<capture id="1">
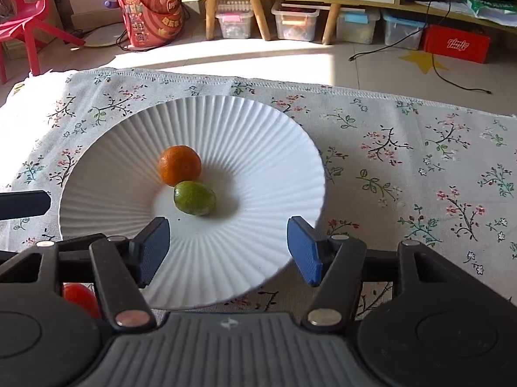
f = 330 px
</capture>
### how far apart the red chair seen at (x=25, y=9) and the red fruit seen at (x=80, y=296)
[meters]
~1.568 metres.

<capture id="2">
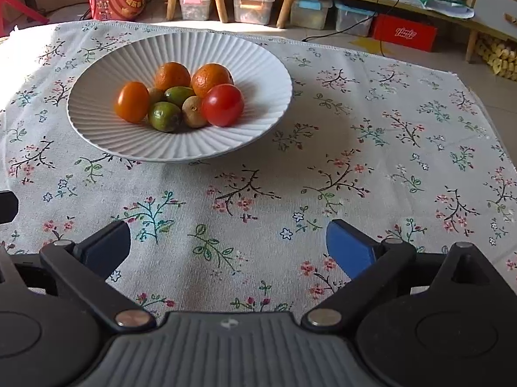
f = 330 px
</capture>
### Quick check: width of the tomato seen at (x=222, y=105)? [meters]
~0.034 metres.

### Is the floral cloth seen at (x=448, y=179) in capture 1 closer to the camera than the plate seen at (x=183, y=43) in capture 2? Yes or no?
Yes.

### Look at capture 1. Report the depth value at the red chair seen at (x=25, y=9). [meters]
~1.239 metres.

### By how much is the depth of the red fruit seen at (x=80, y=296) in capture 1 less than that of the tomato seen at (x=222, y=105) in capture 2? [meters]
0.069 metres.

